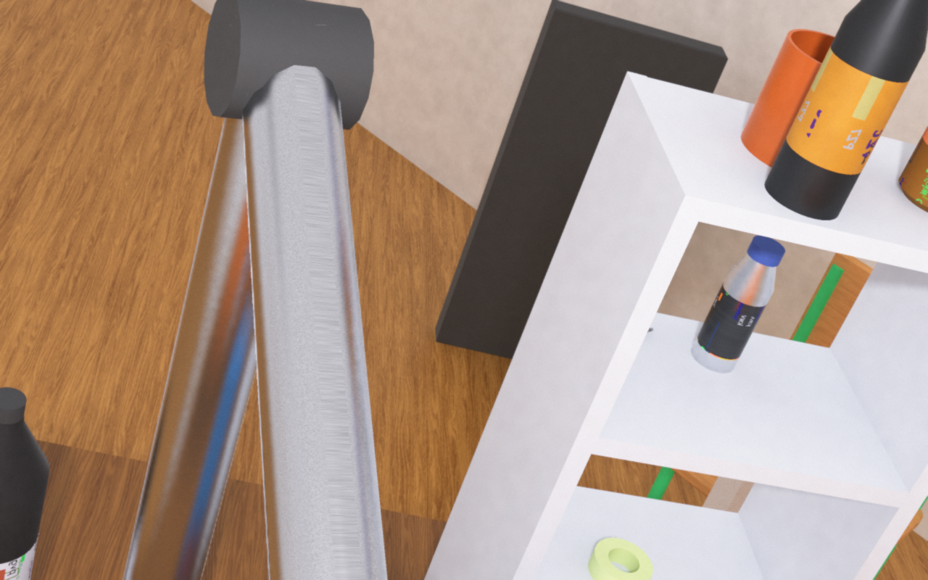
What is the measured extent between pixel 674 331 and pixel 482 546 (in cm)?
27.1

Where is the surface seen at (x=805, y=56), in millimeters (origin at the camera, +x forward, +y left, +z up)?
(990, -257, 175)

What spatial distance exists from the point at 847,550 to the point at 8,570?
2.491 ft

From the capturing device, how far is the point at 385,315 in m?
3.589

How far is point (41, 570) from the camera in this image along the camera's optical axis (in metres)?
1.381

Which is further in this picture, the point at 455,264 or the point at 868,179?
the point at 455,264

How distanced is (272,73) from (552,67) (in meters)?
2.349

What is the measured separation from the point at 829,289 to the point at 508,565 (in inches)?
69.82

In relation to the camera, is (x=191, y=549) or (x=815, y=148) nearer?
(x=815, y=148)

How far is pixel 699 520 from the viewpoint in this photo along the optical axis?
138.1cm

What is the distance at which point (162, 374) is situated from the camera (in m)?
3.100

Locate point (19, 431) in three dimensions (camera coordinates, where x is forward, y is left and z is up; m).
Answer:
(1.132, 0.382, -0.121)

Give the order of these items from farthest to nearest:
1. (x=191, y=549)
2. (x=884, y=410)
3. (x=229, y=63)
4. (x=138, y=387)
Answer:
(x=138, y=387) > (x=884, y=410) > (x=191, y=549) > (x=229, y=63)

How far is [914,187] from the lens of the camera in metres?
1.047

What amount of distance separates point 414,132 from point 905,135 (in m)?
1.666

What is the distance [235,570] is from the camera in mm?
1461

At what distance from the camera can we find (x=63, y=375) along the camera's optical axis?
2.992 meters

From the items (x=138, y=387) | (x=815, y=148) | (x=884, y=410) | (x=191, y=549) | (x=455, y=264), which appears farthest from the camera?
(x=455, y=264)

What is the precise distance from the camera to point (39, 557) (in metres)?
1.394

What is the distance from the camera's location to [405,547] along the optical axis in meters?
1.572

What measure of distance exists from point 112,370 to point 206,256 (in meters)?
2.228

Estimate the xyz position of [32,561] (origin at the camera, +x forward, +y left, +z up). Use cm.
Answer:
(121.8, 39.9, -25.1)
